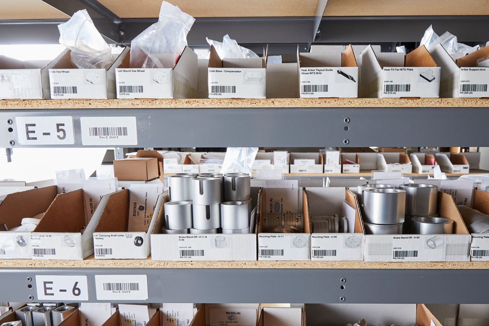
Along the camera's viewing axis, the crumpled plastic bag at pixel (84, 42) is 34.0 inches out.
The distance from the camera to the white barcode label at pixel (108, 130) comes out to 31.6 inches.
In camera coordinates, the surface at (119, 90) has a depth of 31.5 inches.
In camera coordinates, the surface at (370, 267) has a depth of 32.6 inches.
In this image, the depth of the surface at (348, 290) is roughly 32.9 inches.
